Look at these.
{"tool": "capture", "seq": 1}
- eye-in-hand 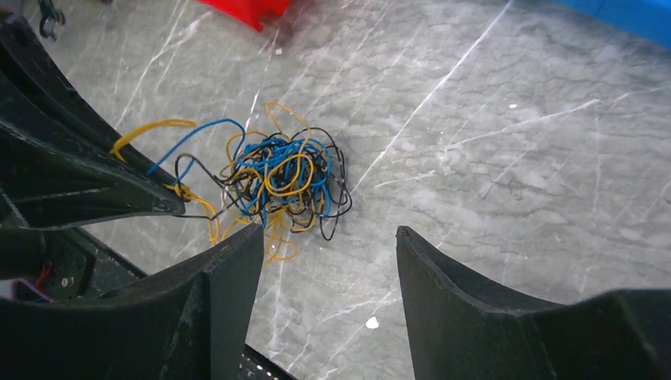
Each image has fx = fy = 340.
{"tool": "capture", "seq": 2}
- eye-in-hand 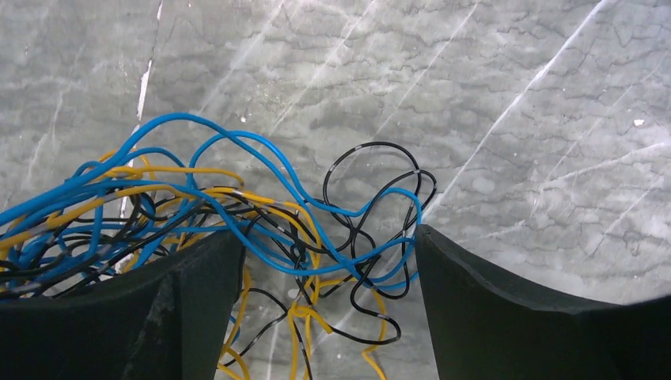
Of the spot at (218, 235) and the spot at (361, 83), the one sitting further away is the spot at (361, 83).
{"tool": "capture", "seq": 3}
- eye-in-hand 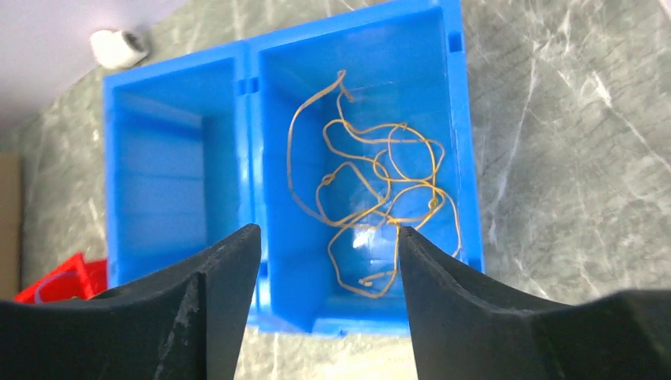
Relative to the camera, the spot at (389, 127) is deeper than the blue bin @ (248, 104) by seven centimetres.
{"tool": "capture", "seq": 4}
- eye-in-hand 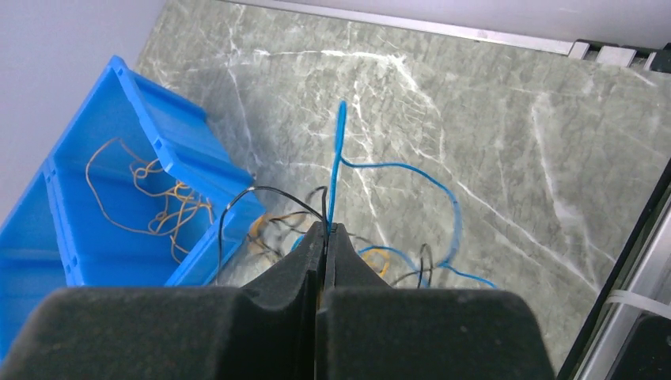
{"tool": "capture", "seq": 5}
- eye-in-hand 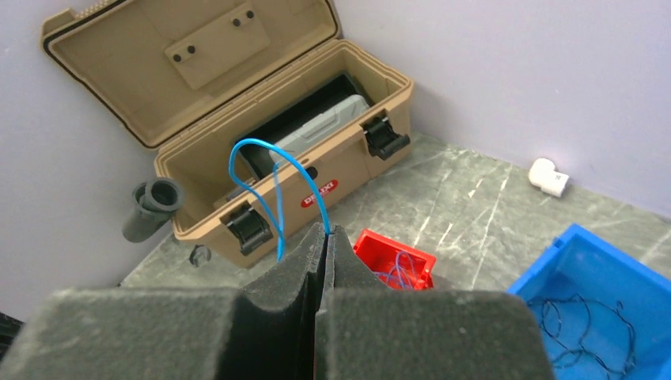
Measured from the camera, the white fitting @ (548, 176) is fifty-five centimetres away.
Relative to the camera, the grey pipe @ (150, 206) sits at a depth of forty-nine centimetres.
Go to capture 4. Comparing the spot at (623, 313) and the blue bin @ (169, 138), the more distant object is the blue bin @ (169, 138).
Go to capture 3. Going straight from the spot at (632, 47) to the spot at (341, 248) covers twenty-nine centimetres.
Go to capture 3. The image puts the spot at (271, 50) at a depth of twenty-five centimetres.
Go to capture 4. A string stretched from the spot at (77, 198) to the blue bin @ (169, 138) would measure sixteen centimetres.
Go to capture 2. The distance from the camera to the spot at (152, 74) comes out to fourteen centimetres.
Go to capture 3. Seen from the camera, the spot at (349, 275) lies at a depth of thirty-three centimetres.
